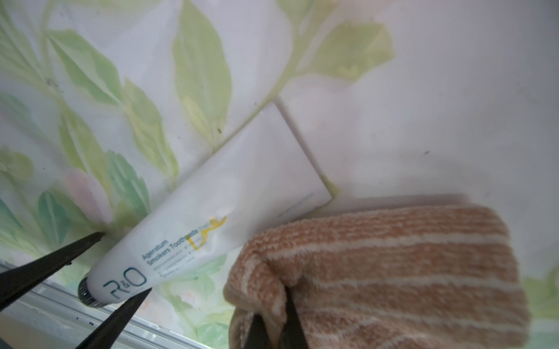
Which has the larger depth value, the surface at 305,127 or the surface at 56,186? Tell me briefly.
I'd go with the surface at 56,186.
Which has the larger depth value, the surface at 372,14 or the surface at 287,166? Tell me briefly.
I'd go with the surface at 287,166.
Which has the larger depth value, the surface at 375,88 or the surface at 58,224? Tell me briefly.
I'd go with the surface at 58,224.
